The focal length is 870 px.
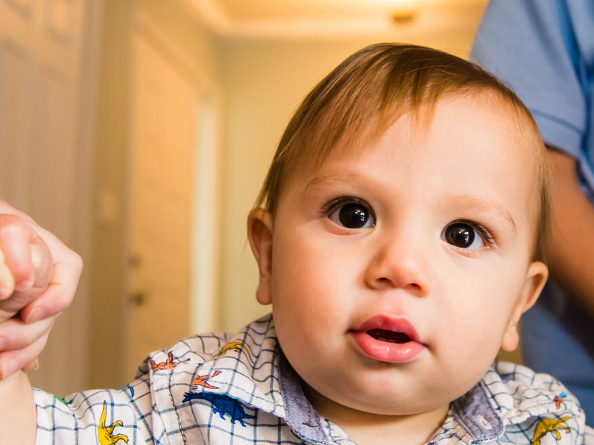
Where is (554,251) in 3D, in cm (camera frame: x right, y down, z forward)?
(25, 3, 82)

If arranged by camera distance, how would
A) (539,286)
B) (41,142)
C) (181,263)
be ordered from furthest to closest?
(181,263) > (41,142) > (539,286)

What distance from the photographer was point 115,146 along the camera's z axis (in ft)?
14.2

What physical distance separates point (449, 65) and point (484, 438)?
316 millimetres

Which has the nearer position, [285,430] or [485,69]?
[285,430]

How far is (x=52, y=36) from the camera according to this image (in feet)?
12.2

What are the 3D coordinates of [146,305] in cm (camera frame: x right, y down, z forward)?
(-79, 45, 473)

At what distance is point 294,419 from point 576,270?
0.32 metres

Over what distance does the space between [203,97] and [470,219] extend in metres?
5.30

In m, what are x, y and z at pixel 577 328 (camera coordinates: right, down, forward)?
(0.30, 0.11, 0.88)

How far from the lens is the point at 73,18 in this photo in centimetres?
394

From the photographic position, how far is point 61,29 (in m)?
3.80

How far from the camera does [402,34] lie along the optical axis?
5.84 m

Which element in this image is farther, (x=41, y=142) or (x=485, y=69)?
(x=41, y=142)

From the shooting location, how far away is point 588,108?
2.97 ft

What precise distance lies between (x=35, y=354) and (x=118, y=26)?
400cm

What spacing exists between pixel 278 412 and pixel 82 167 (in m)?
3.40

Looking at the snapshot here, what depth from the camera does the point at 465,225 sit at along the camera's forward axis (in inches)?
26.6

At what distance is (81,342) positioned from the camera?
3.77 meters

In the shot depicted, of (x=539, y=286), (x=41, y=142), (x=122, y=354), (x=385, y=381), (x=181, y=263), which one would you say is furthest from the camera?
(x=181, y=263)

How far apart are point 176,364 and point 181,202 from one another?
4.71 meters

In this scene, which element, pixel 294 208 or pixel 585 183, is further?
pixel 585 183

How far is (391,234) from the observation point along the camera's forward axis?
0.64m
